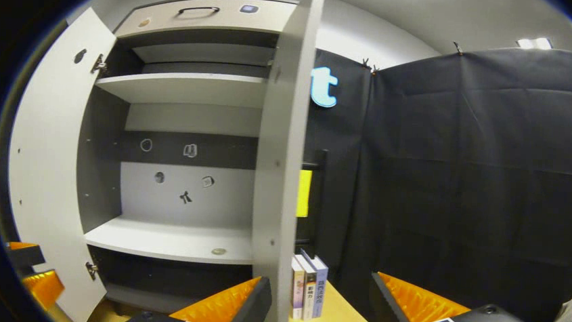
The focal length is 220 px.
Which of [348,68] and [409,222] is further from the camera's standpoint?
[348,68]

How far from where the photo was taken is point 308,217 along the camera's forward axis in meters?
1.144

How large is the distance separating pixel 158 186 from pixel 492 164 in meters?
1.228

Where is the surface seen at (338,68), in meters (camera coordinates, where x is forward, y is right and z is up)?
(1.229, 0.307, 0.671)

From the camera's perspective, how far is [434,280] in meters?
0.654

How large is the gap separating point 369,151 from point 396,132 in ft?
0.709

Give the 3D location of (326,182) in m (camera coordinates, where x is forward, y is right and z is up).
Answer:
(1.194, 0.229, -0.134)

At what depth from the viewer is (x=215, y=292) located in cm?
54.5

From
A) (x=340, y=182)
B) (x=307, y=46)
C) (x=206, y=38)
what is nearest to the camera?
(x=307, y=46)

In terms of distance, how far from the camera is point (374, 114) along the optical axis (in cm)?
122.6

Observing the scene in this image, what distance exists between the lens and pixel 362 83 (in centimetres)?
127.8

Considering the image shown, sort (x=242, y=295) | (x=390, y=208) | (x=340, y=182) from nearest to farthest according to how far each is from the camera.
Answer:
(x=242, y=295)
(x=390, y=208)
(x=340, y=182)

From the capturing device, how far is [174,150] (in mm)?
638

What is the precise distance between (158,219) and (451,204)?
1137 millimetres

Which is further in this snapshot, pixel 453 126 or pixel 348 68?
pixel 348 68

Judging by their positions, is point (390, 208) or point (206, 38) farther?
point (390, 208)

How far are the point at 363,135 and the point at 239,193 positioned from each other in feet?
2.993

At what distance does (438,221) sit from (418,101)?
0.694 meters

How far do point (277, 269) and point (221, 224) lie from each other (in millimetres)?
526

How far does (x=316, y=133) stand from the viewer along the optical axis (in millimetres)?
1177

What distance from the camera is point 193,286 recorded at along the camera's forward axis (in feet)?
1.814

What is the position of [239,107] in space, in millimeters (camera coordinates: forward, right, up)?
(690, -156, 202)

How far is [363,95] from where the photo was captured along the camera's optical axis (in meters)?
1.277
